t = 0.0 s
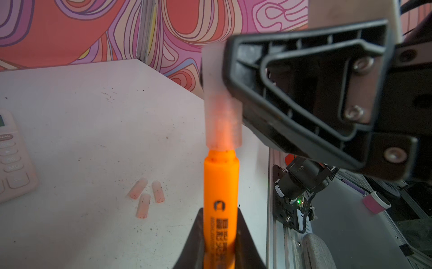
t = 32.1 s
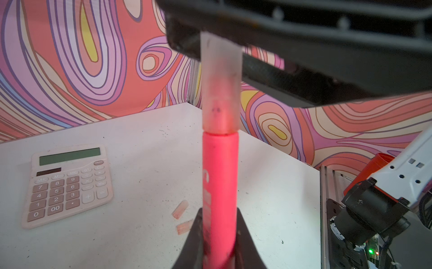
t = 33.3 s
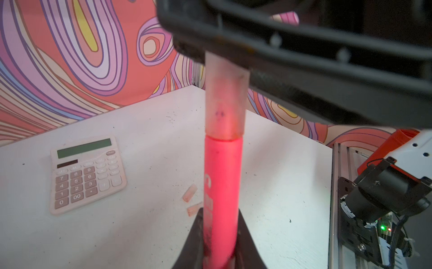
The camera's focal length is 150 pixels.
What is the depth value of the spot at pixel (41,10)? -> about 0.360 m
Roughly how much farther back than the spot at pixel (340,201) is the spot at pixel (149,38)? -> about 0.213 m
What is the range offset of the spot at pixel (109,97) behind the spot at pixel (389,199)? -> about 0.282 m
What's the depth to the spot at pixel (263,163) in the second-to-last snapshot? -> about 0.540 m
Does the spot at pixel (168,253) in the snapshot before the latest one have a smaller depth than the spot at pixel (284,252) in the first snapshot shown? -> yep
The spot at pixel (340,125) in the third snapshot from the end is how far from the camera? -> about 0.073 m
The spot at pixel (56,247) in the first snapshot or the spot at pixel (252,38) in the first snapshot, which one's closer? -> the spot at pixel (252,38) in the first snapshot
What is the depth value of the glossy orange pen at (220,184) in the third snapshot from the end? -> about 0.062 m
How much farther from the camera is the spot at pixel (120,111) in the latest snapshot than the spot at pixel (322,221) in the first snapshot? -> 0.098 m
